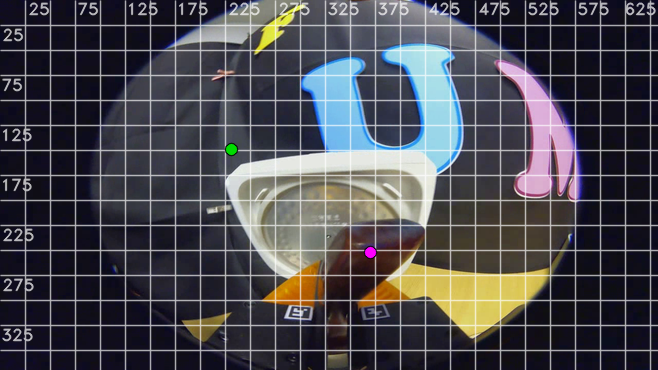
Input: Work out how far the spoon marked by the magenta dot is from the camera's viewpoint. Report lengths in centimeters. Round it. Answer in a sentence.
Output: The spoon marked by the magenta dot lies at roughly 6 centimetres from the camera.
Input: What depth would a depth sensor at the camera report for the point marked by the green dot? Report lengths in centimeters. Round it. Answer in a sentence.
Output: The camera sees the point marked by the green dot at a depth of 42 centimetres.
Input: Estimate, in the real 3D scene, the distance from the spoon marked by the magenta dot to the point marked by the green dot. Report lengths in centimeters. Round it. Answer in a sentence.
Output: The spoon marked by the magenta dot and the point marked by the green dot sit about 51 centimetres from each other.
